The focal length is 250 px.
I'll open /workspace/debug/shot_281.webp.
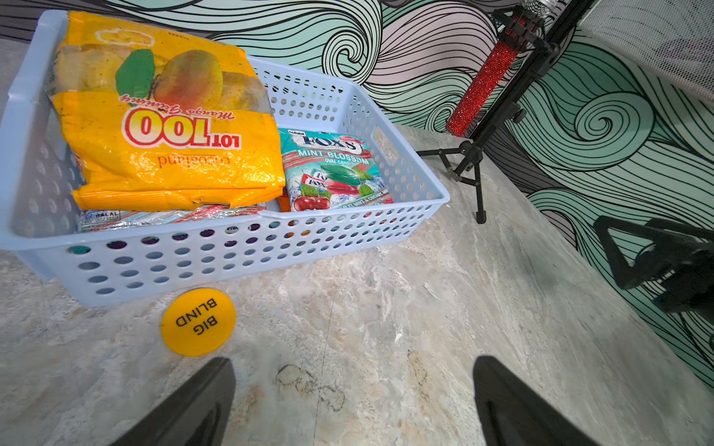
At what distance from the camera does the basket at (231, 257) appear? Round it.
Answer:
8 inches
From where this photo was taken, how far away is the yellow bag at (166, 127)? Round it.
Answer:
7 inches
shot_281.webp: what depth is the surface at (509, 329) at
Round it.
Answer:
13 inches
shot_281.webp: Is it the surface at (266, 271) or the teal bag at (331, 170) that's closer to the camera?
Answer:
the surface at (266, 271)
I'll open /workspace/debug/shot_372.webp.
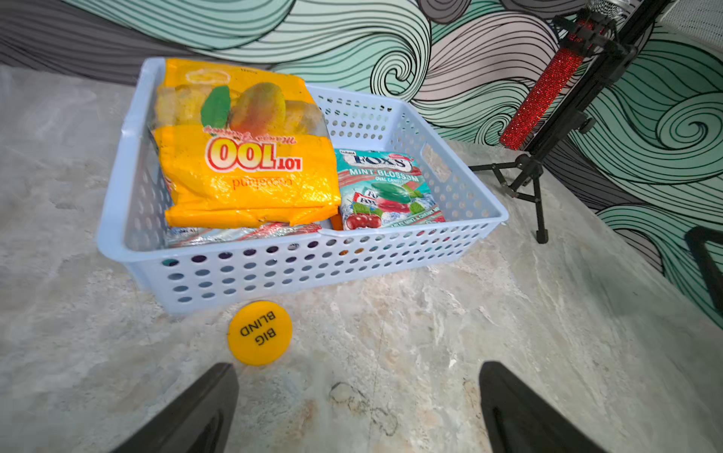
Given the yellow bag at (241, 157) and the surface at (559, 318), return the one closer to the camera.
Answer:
the yellow bag at (241, 157)
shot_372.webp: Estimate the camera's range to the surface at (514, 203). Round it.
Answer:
20 inches
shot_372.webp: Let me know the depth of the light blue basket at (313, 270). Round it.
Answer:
9 inches
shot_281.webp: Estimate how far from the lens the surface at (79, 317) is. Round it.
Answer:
7 inches
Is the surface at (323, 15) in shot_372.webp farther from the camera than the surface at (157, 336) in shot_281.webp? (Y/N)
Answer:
Y
